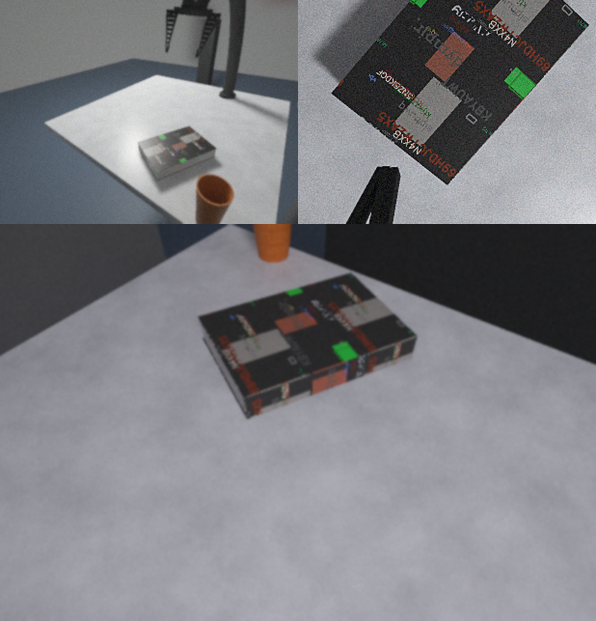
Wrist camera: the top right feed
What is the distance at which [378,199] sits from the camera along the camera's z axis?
4.24 inches

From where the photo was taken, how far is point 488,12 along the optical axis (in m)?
0.380

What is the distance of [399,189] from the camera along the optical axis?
457 mm

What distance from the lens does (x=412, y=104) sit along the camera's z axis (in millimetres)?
400

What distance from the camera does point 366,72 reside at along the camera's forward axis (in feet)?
1.286

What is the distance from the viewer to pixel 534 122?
442mm
